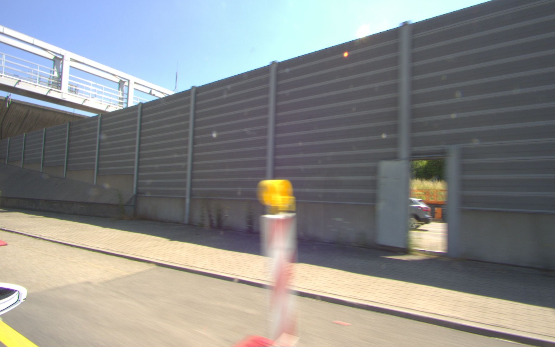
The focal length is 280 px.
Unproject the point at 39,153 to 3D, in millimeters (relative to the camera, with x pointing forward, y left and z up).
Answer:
(20725, 17434, 1771)

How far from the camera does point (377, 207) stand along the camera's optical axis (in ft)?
23.1

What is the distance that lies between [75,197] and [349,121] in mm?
15159

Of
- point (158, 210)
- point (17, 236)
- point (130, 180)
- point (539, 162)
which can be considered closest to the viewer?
point (539, 162)

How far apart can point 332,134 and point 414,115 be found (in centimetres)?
211

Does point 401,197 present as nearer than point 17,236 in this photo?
Yes

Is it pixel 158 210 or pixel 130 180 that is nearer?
pixel 158 210

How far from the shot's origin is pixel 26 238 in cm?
812

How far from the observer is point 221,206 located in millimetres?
10166

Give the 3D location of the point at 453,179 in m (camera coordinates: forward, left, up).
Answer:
(6.16, -3.81, -0.02)

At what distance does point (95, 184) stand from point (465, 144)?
674 inches

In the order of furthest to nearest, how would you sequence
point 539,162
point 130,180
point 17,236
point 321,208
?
point 130,180
point 17,236
point 321,208
point 539,162

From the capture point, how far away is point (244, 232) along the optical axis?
372 inches

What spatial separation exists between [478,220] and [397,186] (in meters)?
1.69

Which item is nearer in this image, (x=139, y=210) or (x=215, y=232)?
(x=215, y=232)

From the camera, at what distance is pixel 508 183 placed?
5710 mm

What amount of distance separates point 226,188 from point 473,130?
741 centimetres

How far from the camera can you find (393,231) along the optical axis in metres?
6.62

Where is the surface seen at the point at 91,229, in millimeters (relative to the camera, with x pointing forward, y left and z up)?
(9855, 6465, -1698)

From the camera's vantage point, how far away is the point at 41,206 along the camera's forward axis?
641 inches

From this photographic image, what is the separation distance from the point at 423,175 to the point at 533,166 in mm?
54014

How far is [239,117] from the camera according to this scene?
10.0 m

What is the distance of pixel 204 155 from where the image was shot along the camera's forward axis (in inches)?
432
